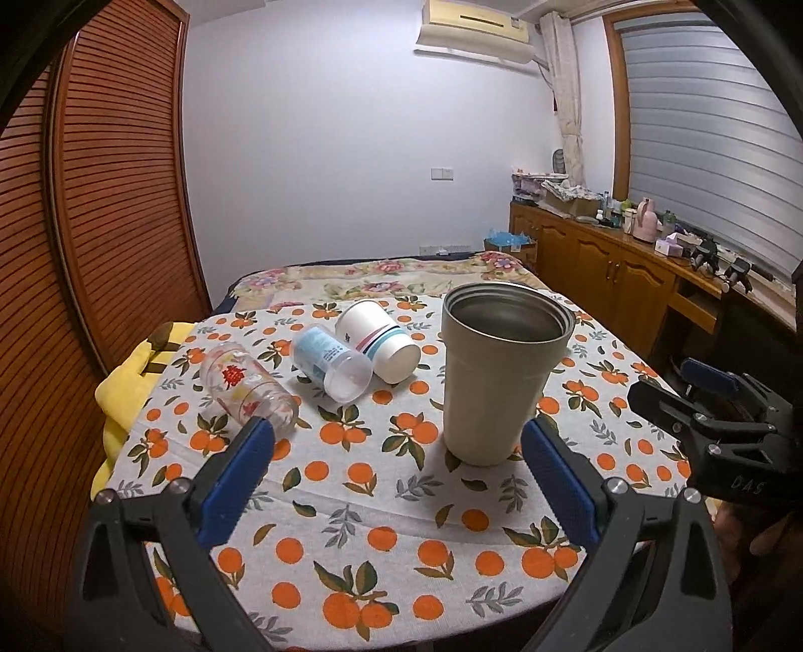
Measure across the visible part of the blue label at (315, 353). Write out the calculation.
Actual size ≈ 4.7 cm
Opposite edges: (303, 371), (330, 334)
Size in the image = √((330 − 303)² + (371 − 334)²) = 46 px
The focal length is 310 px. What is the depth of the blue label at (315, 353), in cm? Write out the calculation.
Distance from the camera = focal length × actual size ÷ size in the image = 310 × 4.7 ÷ 46 = 31.7 cm
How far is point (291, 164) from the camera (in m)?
1.813
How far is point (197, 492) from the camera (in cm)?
6.0
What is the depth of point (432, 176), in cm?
205.7
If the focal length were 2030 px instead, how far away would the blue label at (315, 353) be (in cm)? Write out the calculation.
Distance from the camera = focal length × actual size ÷ size in the image = 2030 × 4.7 ÷ 46 = 207.4 cm
